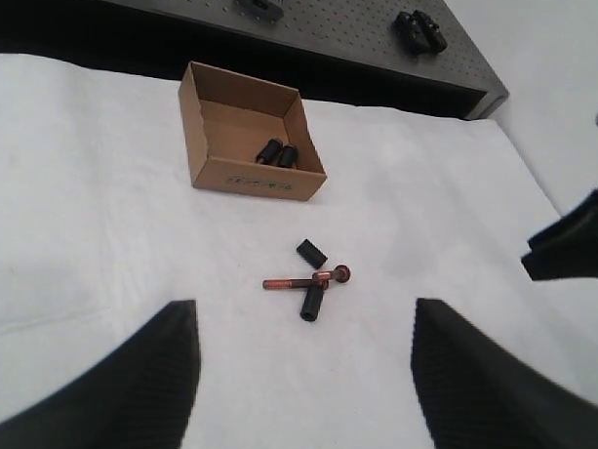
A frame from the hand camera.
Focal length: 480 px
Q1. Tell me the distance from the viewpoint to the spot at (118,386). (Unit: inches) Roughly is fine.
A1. About 3 inches from the camera.

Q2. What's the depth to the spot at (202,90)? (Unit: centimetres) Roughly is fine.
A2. 62 centimetres.

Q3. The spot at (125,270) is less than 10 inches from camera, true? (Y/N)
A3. N

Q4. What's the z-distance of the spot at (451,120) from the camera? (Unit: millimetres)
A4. Roughly 938 millimetres from the viewpoint.

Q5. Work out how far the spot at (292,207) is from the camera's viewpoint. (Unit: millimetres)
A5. Roughly 603 millimetres.

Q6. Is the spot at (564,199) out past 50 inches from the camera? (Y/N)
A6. N

